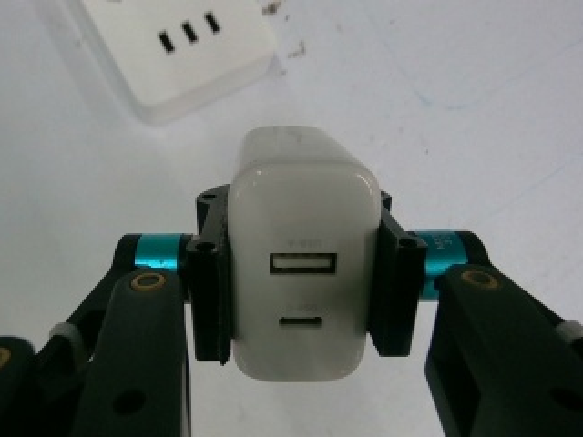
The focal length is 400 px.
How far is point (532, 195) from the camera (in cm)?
27.2
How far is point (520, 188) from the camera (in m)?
0.27
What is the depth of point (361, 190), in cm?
8.5
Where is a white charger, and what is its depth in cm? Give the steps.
Location: (303, 203)
Edges: (232, 253), (374, 253)
Span in pixels = 374 − 232 = 142 px
True span ≈ 3.2 cm
Depth = focal length × true span / span in pixels = 400 × 3.2 / 142 = 9.0 cm
